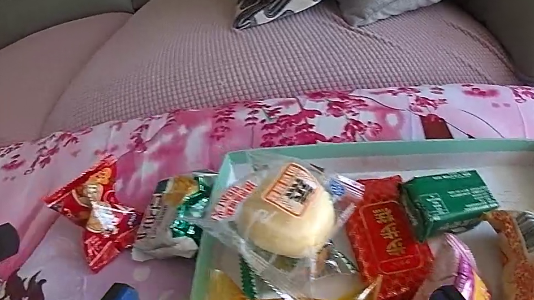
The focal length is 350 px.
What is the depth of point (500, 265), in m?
0.212
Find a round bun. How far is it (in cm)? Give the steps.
Position in the image: (275, 230)
Edges: (248, 197), (331, 234)
Size in the image = √((331 − 248)² + (234 − 197)²) = 91 px
Physical size ≈ 5.1 cm
Distance = focal length × physical size / size in the image = 350 × 5.1 / 91 = 19.6 cm
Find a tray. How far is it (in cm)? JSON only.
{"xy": [524, 177], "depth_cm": 25.9}
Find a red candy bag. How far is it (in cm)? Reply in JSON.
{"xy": [87, 200], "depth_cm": 25.1}
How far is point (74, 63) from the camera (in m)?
0.604
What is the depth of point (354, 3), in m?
0.435
